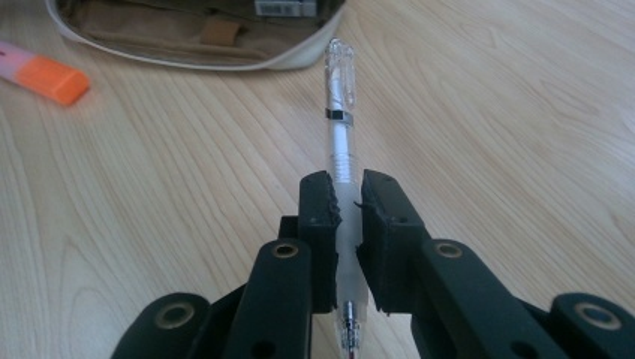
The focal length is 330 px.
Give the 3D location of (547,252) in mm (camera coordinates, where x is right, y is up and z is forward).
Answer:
(110, -35, 154)

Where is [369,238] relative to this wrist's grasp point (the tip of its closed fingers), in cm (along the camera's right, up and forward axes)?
(0.5, -0.9, -2.8)

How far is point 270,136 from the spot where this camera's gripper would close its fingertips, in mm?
96

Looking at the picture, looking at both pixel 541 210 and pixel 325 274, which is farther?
pixel 541 210

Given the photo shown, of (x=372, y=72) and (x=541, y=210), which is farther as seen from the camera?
(x=372, y=72)

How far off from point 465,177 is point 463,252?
0.388 feet

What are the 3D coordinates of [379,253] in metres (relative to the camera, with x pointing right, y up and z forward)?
(0.015, -0.017, 0.076)

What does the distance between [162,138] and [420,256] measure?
0.588ft

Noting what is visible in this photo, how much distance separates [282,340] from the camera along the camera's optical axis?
0.047 m

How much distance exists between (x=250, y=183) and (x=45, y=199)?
0.386 feet

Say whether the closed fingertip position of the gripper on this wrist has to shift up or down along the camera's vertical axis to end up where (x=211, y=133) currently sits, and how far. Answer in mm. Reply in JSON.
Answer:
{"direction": "up", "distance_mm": 34}

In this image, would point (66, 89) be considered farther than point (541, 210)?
Yes

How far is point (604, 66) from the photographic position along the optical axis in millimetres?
207

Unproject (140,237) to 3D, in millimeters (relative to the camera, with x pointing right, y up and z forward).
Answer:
(-92, -30, 169)

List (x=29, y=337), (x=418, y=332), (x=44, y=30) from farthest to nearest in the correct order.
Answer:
1. (x=44, y=30)
2. (x=29, y=337)
3. (x=418, y=332)

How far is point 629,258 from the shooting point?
15.1cm

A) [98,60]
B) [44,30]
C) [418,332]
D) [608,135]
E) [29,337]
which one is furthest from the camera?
[44,30]

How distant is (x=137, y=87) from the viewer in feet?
0.725

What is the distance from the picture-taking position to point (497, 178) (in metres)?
0.174

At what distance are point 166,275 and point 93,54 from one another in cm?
18.6

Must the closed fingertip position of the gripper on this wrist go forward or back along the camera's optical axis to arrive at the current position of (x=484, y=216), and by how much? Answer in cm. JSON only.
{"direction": "forward", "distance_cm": 5.2}

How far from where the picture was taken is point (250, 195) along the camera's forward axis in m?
0.177

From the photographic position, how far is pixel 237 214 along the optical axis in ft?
0.566

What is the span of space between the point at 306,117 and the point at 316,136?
0.65 inches

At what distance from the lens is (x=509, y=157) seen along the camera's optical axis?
0.179 meters

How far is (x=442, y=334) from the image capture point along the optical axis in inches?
2.38

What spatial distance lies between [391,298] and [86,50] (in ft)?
0.928
